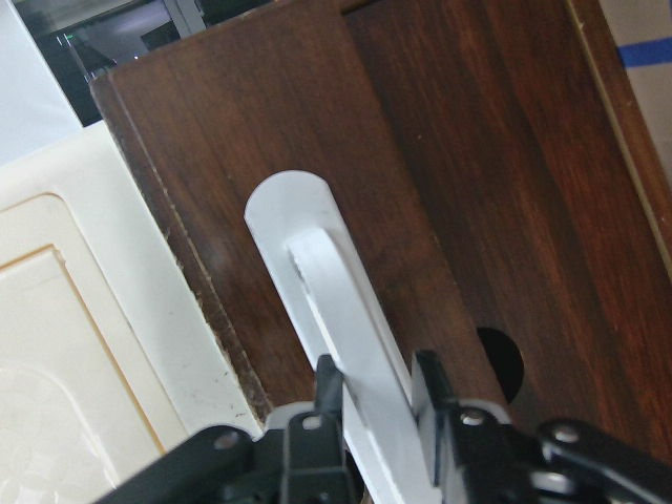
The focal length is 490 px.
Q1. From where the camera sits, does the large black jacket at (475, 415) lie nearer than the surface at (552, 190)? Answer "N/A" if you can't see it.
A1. N/A

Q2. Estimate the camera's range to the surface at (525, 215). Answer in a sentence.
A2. The distance from the camera to the surface at (525, 215) comes out to 21.1 cm.

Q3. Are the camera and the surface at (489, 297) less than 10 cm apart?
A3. No.

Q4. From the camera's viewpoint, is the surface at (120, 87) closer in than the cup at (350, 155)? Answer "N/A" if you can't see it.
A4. N/A

